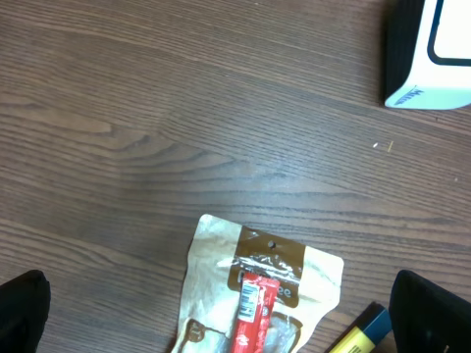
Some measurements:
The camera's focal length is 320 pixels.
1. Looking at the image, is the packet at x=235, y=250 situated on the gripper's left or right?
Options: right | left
right
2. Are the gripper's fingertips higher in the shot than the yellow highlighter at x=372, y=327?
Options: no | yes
yes
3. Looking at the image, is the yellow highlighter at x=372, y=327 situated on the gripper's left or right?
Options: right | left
right
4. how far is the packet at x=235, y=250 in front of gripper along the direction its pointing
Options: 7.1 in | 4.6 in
7.1 in
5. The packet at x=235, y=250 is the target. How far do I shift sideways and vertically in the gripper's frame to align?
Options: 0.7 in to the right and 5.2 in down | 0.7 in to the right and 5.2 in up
0.7 in to the right and 5.2 in down
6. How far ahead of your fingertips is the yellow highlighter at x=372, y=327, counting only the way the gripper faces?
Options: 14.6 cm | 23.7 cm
14.6 cm
